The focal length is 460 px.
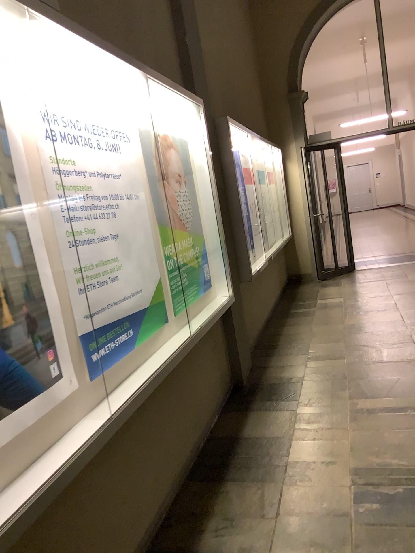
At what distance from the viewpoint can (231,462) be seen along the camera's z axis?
2.61m

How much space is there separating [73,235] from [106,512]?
108 cm

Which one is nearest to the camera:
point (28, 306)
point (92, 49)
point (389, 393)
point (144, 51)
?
point (28, 306)

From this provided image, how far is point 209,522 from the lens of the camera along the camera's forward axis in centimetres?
215

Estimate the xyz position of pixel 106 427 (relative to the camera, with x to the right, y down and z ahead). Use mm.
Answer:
(-345, 540, 1574)

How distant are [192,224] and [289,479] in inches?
67.1

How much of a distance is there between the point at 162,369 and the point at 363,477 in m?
1.15

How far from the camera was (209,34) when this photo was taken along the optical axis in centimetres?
450

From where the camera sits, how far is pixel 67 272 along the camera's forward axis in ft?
5.48

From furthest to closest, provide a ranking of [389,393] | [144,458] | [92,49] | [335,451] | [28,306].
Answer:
[389,393], [335,451], [144,458], [92,49], [28,306]

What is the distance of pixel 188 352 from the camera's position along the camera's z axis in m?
2.86

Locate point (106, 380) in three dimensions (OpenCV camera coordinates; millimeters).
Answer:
(-407, 444, 1856)

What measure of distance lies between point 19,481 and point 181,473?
1.39 m

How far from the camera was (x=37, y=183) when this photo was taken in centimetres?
156

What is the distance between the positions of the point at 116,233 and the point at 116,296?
29 cm

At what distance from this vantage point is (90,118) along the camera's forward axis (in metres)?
1.97

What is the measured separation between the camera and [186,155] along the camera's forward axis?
3176 mm

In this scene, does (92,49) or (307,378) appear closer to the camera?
(92,49)

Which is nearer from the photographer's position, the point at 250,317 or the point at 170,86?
the point at 170,86

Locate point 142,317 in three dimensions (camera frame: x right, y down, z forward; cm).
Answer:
(-31, 23, 223)

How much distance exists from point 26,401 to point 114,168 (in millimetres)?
1168

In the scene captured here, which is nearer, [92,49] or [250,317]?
[92,49]

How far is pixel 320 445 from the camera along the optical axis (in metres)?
2.64
